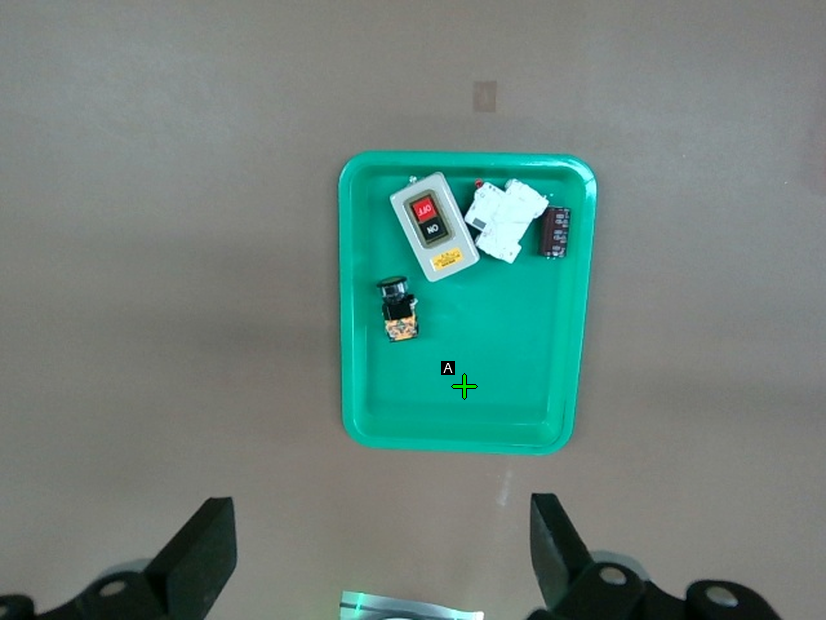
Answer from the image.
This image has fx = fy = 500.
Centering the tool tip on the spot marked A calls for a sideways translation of 0.065 meters to the right.
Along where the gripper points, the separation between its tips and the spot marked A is 0.421 meters.
